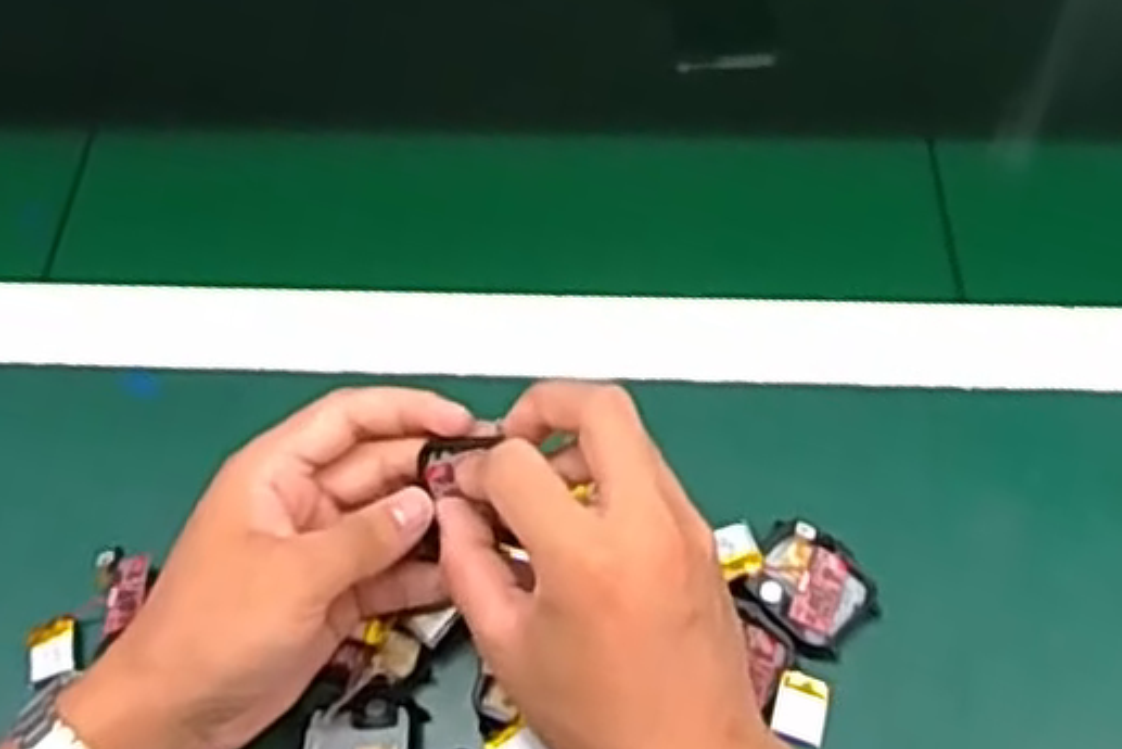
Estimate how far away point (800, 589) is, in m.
0.470
